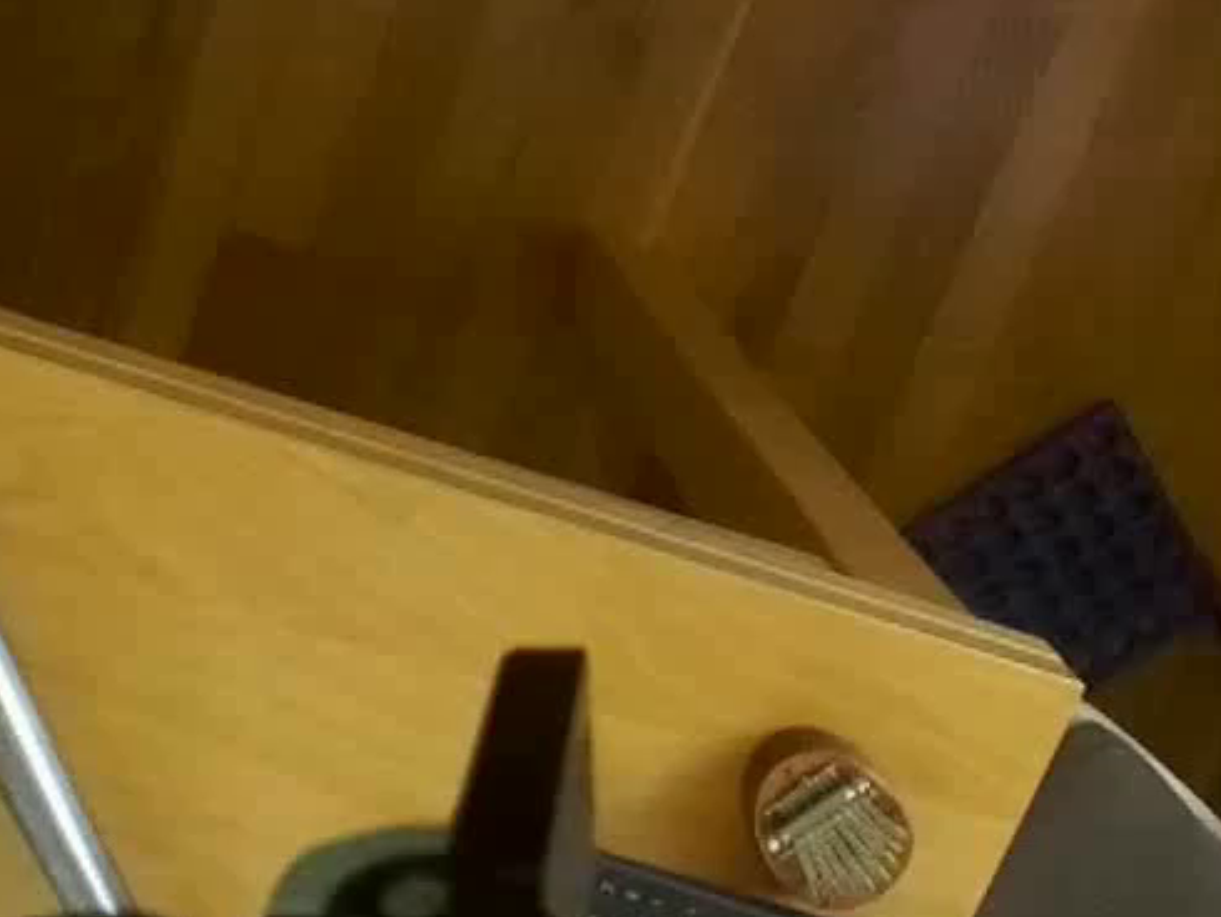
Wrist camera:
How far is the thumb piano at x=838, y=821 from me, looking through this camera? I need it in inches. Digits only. 23.6
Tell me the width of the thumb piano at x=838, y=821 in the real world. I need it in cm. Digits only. 4.5
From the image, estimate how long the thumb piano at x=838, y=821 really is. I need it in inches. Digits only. 2.6
